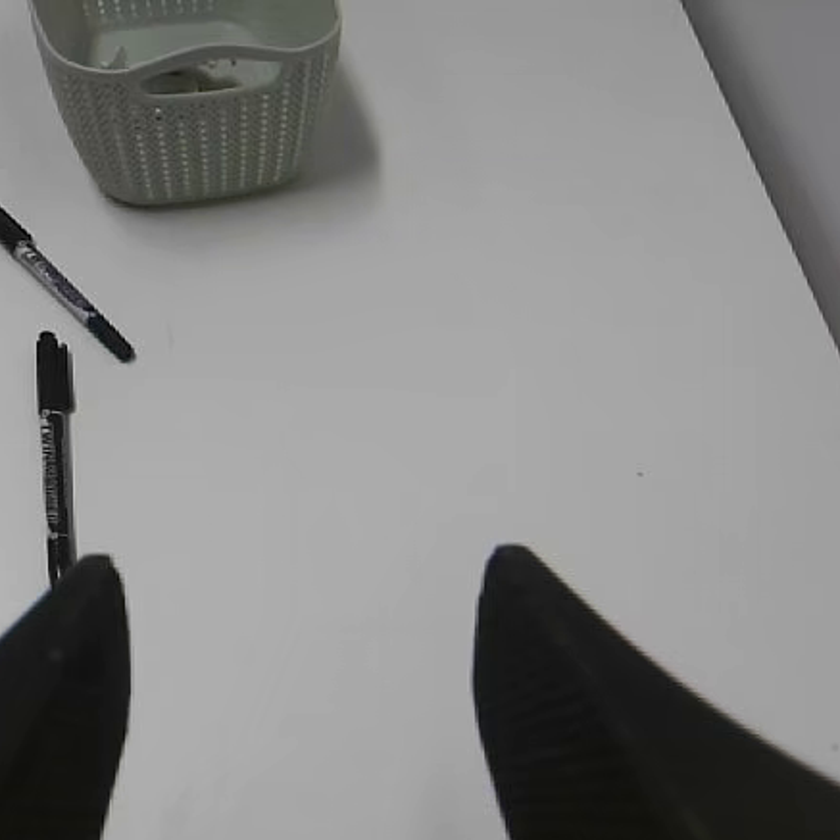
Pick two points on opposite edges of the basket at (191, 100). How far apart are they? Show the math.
Physical span ≈ 13.2 cm
Opposite edges: (56, 102), (321, 102)
Span in pixels = 321 − 56 = 265 px
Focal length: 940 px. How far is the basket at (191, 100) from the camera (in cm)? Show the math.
Depth = focal length × physical span / span in pixels = 940 × 13.2 / 265 = 46.8 cm
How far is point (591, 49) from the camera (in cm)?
61.6
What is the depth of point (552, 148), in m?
0.555
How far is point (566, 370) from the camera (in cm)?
45.4
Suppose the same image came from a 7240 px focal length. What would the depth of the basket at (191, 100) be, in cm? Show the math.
Depth = focal length × physical span / span in pixels = 7240 × 13.2 / 265 = 360.6 cm
